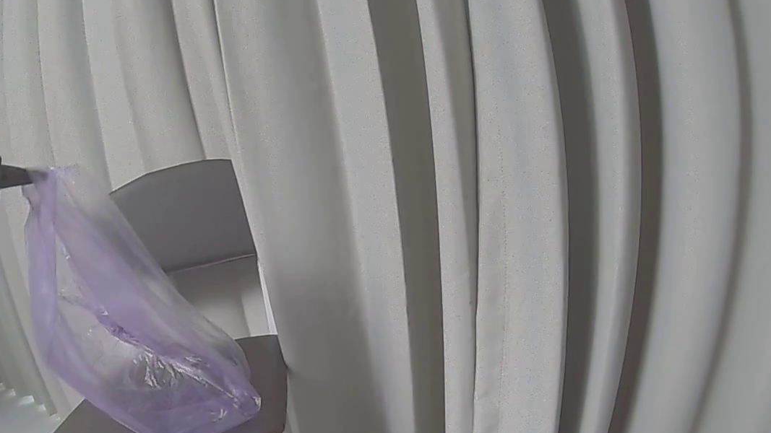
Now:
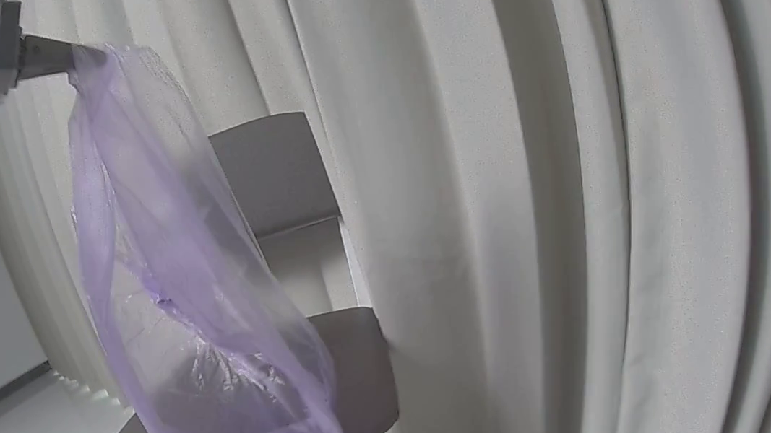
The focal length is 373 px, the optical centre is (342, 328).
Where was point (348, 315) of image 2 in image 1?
[262, 341]
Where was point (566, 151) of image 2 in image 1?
[432, 225]
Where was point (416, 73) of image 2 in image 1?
[325, 145]
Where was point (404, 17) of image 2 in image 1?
[320, 96]
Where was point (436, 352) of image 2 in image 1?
[330, 379]
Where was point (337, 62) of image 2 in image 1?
[260, 131]
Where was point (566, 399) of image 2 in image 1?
[434, 423]
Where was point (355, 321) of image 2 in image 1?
[267, 346]
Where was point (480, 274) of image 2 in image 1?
[368, 315]
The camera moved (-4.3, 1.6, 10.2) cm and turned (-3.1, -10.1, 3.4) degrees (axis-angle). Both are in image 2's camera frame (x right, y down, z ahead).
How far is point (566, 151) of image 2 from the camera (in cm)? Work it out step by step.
Same point in image 1: (432, 225)
Lens distortion: too large to triangulate
Depth by eye ≈ 32.7 cm
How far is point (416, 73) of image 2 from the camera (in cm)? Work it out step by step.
Same point in image 1: (325, 145)
Lens distortion: too large to triangulate
Depth by eye ≈ 41.0 cm
